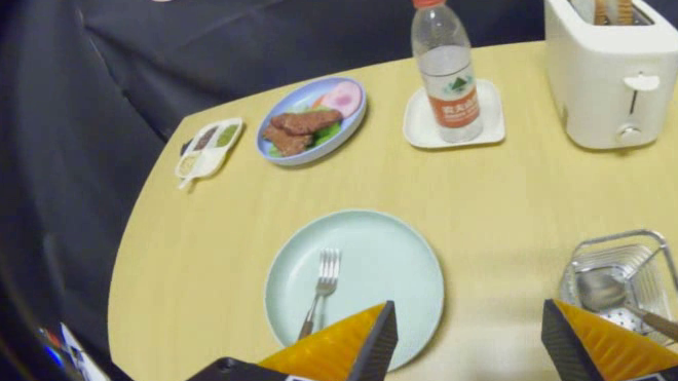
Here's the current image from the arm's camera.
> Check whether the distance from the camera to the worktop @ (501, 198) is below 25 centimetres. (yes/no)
No
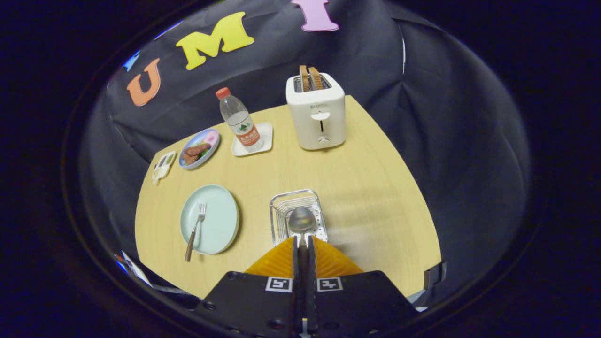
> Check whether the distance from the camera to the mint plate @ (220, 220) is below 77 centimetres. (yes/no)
Yes
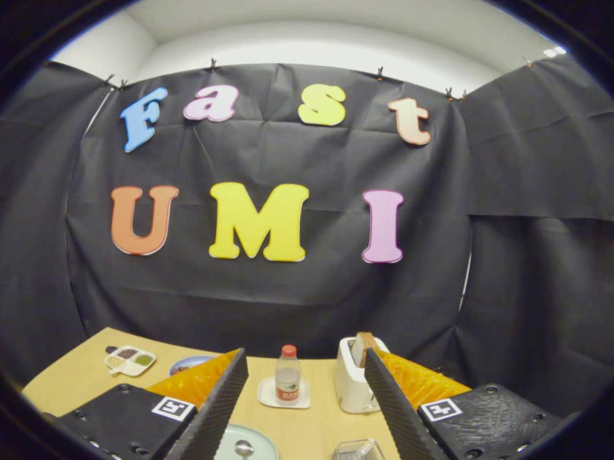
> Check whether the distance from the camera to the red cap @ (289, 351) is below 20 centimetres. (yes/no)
No
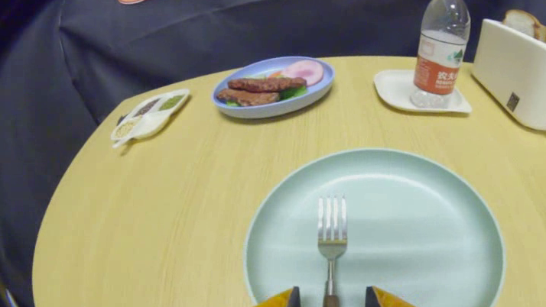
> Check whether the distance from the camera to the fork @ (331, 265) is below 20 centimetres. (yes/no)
Yes
